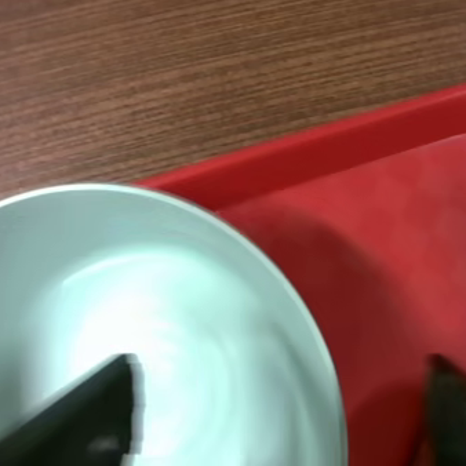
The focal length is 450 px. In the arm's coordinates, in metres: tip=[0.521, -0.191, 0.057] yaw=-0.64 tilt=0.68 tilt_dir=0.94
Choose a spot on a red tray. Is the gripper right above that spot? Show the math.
Red tray: at (454, 215)
Going straight down, the gripper lands at: (283, 355)
Offset right in the picture ≈ 0.062 m
Offset up in the picture ≈ 0.049 m
Picture right, in the arm's axes = (cos(yaw), sin(yaw)) = (cos(-0.64), sin(-0.64)) = (0.802, -0.597)
Picture up, in the arm's axes = (-sin(yaw), cos(yaw)) = (0.597, 0.802)
Move = offset right × picture right + offset up × picture up = 0.062 × (0.802, -0.597) + 0.049 × (0.597, 0.802) = (0.079, 0.002) m
New position = tip + move = (0.521, -0.191) + (0.079, 0.002) = (0.600, -0.189) m
Distance to move = √(0.079² + 0.002²) = 0.079 m
Lined up (within 0.02 m)? 0.079 ≥ 0.02, so no
